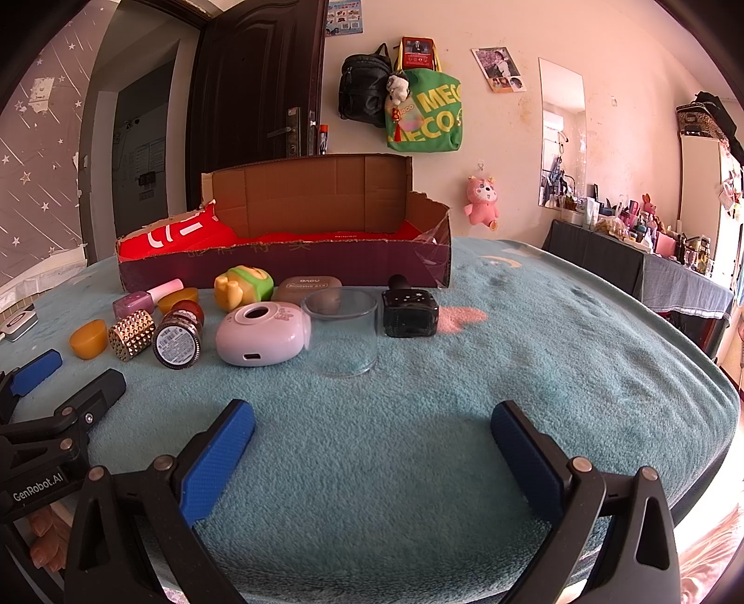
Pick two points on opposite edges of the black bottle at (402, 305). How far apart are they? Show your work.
Physical size: about 3.3 cm
Opposite edges: (383, 306), (437, 304)
Apparent size = sqrt((437 - 383)^2 + (306 - 304)^2) = 54 px
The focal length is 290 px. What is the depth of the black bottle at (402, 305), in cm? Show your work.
Depth = focal length * physical size / apparent size = 290 * 3.3 / 54 = 17.7 cm
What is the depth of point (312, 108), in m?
0.797
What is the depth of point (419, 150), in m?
1.021
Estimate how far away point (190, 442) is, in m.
0.070
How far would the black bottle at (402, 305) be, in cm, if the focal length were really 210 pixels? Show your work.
Depth = focal length * physical size / apparent size = 210 * 3.3 / 54 = 12.8 cm
